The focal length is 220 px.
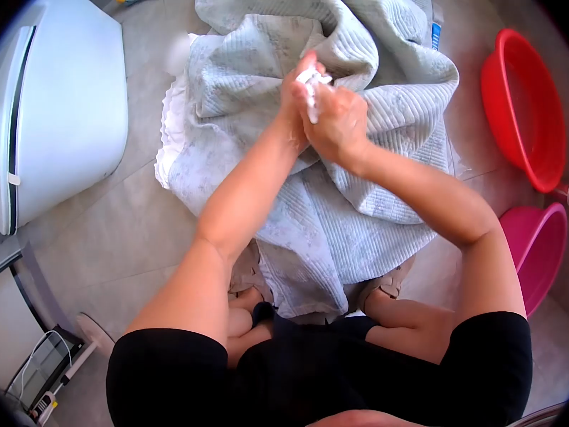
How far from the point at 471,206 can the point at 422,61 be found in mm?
216

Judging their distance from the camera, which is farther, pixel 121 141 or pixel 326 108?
pixel 121 141

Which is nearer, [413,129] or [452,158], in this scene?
[413,129]

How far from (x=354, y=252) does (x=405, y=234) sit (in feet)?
0.434

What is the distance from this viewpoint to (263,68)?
33.6 cm

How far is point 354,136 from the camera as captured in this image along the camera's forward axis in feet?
0.728

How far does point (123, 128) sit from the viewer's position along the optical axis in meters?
0.452

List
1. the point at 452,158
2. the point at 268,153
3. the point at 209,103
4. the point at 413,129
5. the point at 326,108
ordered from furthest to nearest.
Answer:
1. the point at 452,158
2. the point at 209,103
3. the point at 413,129
4. the point at 268,153
5. the point at 326,108

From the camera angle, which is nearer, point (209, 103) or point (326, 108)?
point (326, 108)

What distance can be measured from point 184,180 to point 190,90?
0.223 m

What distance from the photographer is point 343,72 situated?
0.269 metres

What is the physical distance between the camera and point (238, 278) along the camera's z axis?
19.44 inches

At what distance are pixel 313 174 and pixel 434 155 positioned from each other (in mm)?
290

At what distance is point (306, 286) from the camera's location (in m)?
0.510

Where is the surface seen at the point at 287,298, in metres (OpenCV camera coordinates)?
(0.007, 0.234, 0.572)

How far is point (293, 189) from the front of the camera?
1.499 ft

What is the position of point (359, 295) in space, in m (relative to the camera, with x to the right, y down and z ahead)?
(0.207, 0.222, 0.541)

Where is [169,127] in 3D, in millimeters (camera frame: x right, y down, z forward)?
(-287, -217, 459)

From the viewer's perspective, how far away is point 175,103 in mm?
443

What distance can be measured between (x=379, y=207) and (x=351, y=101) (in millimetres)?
314

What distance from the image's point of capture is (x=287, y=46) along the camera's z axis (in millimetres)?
316

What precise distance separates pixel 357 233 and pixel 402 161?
12.16 inches

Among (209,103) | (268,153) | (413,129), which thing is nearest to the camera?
(268,153)
